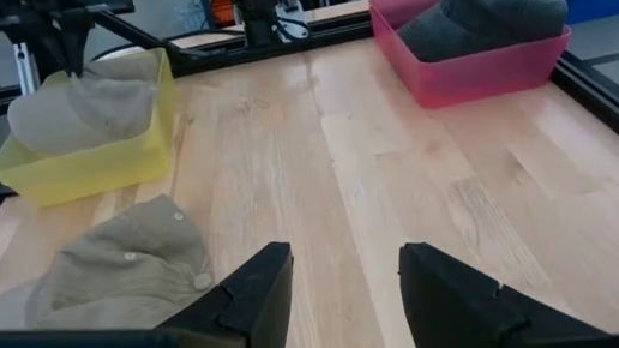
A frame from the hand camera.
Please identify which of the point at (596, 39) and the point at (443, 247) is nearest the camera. the point at (443, 247)
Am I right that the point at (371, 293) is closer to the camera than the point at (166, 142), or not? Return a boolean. true
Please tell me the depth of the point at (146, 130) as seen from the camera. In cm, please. 44.5 cm
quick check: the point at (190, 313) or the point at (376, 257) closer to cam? the point at (190, 313)
